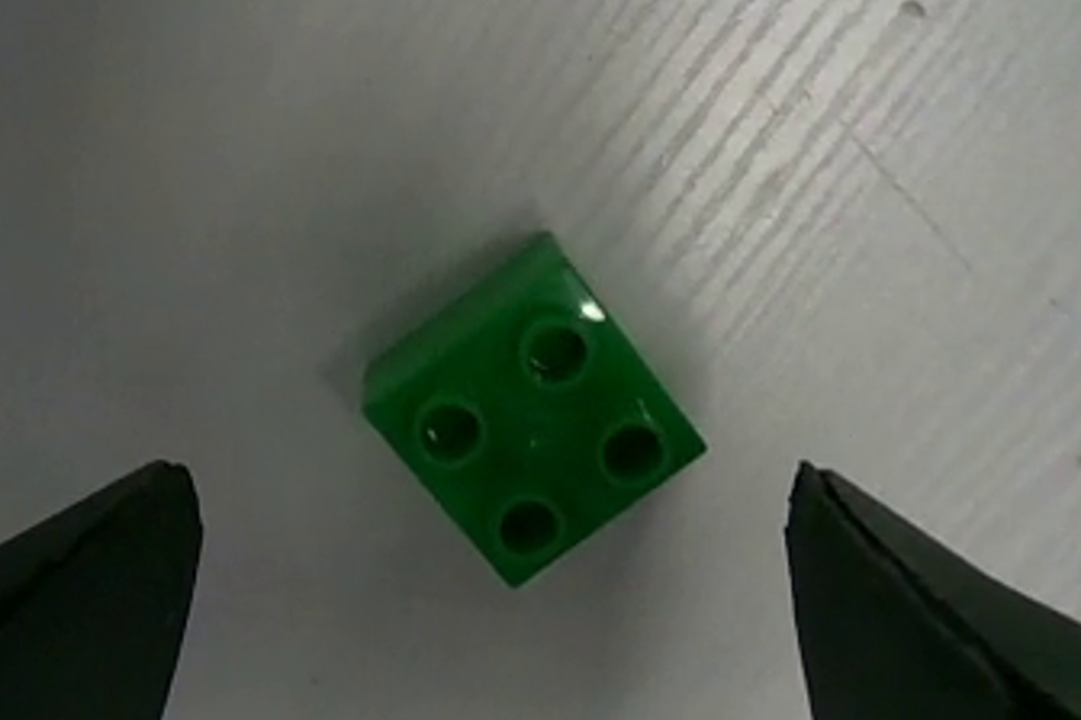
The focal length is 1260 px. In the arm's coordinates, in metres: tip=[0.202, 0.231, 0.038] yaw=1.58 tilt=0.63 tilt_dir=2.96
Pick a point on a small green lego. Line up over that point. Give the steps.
Small green lego: at (535, 409)
Spot straight below the gripper: (483, 475)
Gap right in the picture ≈ 0.006 m
Gap up in the picture ≈ 0.008 m
Picture right, in the arm's axes = (cos(yaw), sin(yaw)) = (cos(1.58), sin(1.58)) = (-0.009, 1.000)
Picture up, in the arm's axes = (-sin(yaw), cos(yaw)) = (-1.000, -0.009)
Move = gap right · picture right + gap up · picture up = 0.006 · (-0.009, 1.000) + 0.008 · (-1.000, -0.009) = (-0.008, 0.006) m
New position = tip + move = (0.202, 0.231) + (-0.008, 0.006) = (0.194, 0.237) m
Distance to move = √((-0.008)² + 0.006²) = 0.010 m
Lined up to begin with (within 0.02 m)? 0.010 < 0.02, so yes
